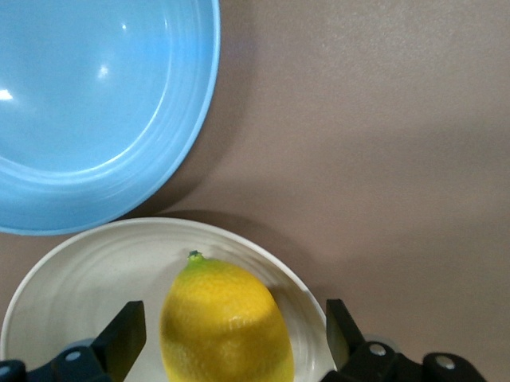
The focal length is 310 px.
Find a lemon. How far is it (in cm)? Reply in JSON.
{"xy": [223, 318], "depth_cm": 14.1}
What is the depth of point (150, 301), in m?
0.192
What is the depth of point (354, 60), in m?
0.155
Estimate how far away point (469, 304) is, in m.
0.180
